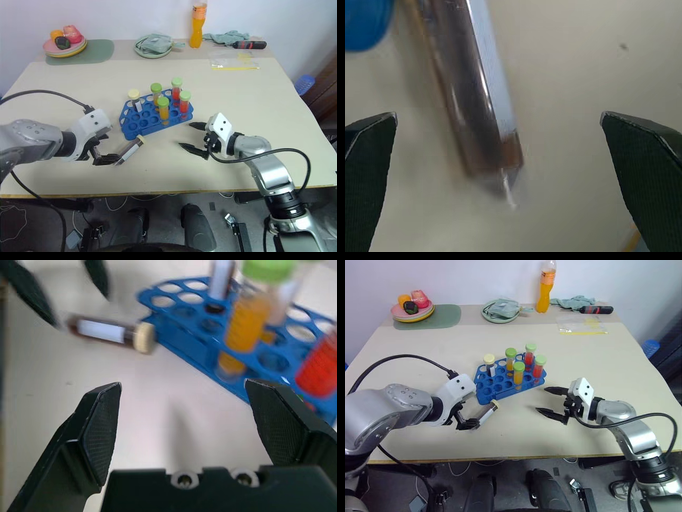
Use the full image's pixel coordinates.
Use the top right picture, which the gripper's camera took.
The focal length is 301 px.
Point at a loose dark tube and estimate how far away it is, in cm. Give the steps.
Position in the image: (467, 88)
Endpoints: (438, 81), (501, 66)
Size in pixels = √((501 − 438)² + (81 − 66)²) = 65 px
Actual size ≈ 2.8 cm
Depth = focal length × actual size ÷ size in pixels = 301 × 2.8 ÷ 65 = 13.0 cm
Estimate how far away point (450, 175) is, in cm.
14.9
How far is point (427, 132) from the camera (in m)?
0.15
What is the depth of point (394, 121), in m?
0.10
